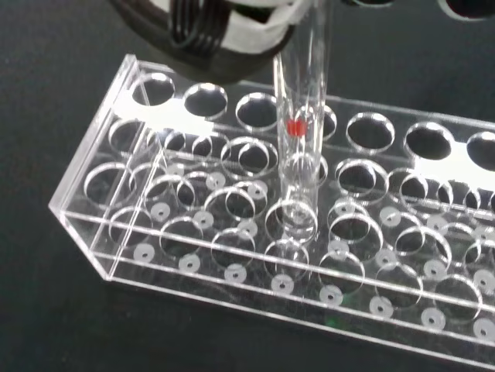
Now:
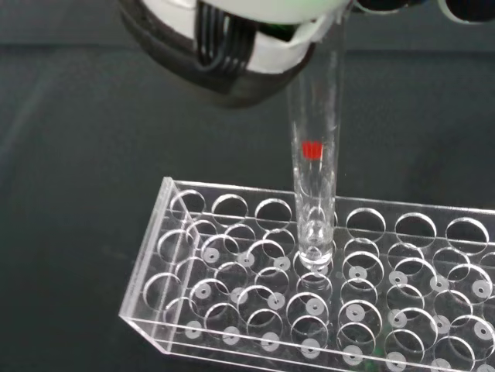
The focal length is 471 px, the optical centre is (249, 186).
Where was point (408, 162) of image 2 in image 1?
[411, 97]
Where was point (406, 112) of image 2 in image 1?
[412, 46]
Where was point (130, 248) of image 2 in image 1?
hidden
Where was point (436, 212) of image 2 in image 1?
[456, 124]
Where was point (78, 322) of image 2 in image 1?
[3, 233]
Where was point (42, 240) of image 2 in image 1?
out of view
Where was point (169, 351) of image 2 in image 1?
[112, 275]
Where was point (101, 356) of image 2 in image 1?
[27, 274]
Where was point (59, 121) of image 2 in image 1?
[11, 13]
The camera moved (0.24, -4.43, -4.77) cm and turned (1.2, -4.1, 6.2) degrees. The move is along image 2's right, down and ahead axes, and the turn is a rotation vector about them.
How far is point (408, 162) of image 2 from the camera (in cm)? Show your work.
Same point in image 1: (411, 97)
Lens distortion: small
Corrected for the turn = (411, 97) rotated by (-1.2, 4.1, -6.2) degrees = (438, 86)
Parallax in y = 86 - 162 = -76 px
Pixels from centre = 86 - 186 = -100 px
Depth = (focal length * move down - pixels from centre * move ahead) / parallax = (471 * (-4.43) - (-100) * (-4.77)) / (-76) = (-2086.53 - 477) / (-76) = -2563.53 / (-76) = 33.7 cm
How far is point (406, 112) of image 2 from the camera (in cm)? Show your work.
Same point in image 1: (412, 46)
Lens distortion: small
Corrected for the turn = (412, 46) rotated by (-1.2, 4.1, -6.2) degrees = (433, 34)
Parallax in y = 34 - 112 = -78 px
Pixels from centre = 34 - 186 = -152 px
Depth = (focal length * move down - pixels from centre * move ahead) / parallax = (471 * (-4.43) - (-152) * (-4.77)) / (-78) = (-2086.53 - 725.04) / (-78) = -2811.57 / (-78) = 36.0 cm
